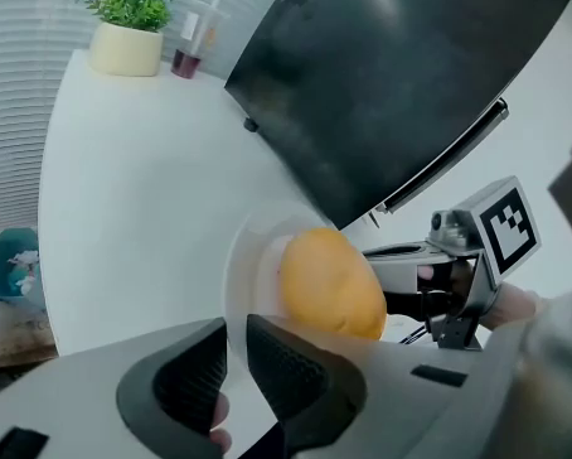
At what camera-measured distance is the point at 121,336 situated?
0.233 ft

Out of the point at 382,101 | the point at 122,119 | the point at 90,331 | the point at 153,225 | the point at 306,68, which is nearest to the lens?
the point at 90,331

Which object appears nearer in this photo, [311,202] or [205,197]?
[205,197]

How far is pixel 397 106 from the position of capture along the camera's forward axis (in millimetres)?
177

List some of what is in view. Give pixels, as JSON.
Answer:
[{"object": "food", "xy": [330, 284]}, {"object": "plate", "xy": [247, 265]}]

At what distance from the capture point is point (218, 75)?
0.415m

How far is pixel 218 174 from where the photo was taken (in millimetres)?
190

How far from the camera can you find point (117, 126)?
129 millimetres

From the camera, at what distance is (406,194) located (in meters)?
0.536

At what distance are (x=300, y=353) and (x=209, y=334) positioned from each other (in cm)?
4.3

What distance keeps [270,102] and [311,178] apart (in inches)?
5.40

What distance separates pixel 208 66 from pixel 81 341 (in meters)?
0.600

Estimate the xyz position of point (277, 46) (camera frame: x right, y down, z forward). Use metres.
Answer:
(0.003, -0.281, 0.224)

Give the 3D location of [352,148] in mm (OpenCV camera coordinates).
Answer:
(81, -95, 218)

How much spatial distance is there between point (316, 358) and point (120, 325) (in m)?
0.101

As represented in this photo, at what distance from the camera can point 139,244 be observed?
0.334ft

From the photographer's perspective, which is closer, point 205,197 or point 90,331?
point 90,331

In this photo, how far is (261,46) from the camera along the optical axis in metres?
0.236
